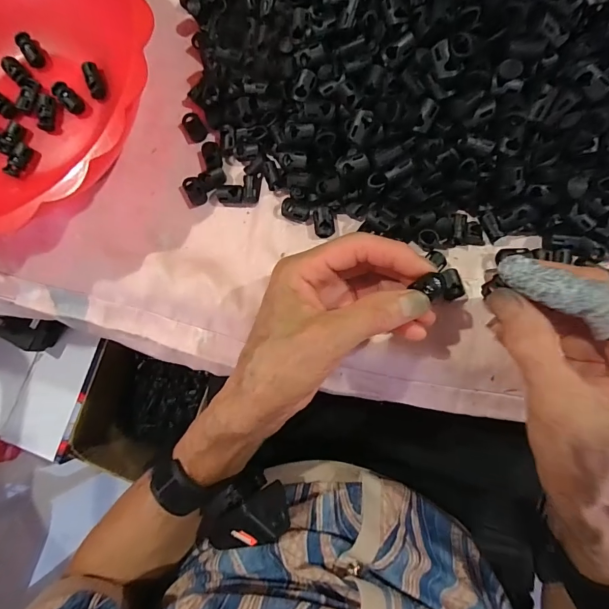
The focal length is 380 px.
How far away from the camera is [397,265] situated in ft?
0.696

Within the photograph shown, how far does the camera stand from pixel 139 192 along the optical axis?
0.291 m

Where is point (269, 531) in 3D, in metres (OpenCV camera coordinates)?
(-0.022, 0.143, 0.248)

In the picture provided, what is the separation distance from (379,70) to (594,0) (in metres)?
0.116

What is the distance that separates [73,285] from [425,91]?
0.282 metres

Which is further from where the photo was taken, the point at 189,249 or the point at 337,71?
the point at 189,249

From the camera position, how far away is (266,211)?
27.5cm

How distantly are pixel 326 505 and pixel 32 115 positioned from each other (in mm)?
379

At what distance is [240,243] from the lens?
0.926ft

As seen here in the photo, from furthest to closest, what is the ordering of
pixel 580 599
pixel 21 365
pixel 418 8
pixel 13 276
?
pixel 21 365 > pixel 13 276 > pixel 580 599 > pixel 418 8

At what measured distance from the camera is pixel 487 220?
0.826ft

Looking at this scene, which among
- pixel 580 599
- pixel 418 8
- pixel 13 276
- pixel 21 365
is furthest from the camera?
pixel 21 365

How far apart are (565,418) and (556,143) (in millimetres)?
158

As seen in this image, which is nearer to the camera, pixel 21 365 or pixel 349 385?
pixel 349 385

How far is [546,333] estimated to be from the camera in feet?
0.606

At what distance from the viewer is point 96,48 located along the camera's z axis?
28.8cm

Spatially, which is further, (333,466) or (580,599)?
(333,466)

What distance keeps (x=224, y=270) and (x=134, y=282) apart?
0.231 ft

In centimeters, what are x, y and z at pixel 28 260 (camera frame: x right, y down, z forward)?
(-21.5, -3.4, 29.4)

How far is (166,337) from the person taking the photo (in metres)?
0.287

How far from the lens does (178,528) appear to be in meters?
0.273

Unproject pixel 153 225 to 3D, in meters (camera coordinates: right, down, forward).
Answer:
(-0.115, -0.061, 0.290)

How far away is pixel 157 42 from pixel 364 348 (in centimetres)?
28.9
